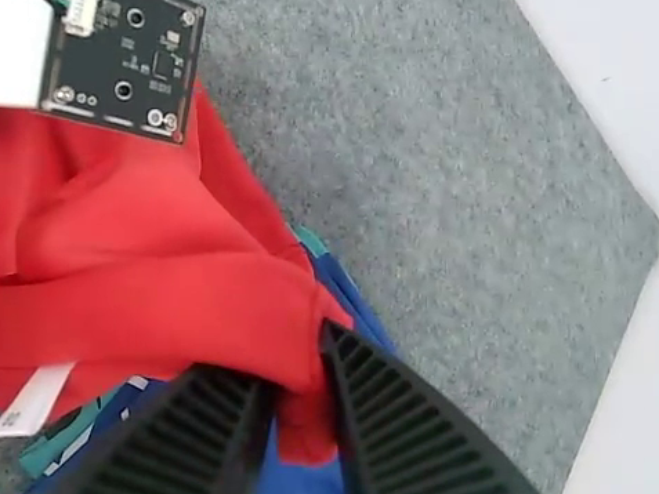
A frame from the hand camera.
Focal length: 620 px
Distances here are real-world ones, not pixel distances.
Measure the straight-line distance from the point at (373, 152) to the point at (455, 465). 304 mm.
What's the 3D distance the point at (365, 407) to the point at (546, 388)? 438 mm.
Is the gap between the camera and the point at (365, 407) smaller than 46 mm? No.
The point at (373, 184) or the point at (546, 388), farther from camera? The point at (546, 388).
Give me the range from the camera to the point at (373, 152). 380 mm.
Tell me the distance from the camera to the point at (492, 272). 451 mm.
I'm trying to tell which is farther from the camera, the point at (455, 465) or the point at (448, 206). The point at (448, 206).
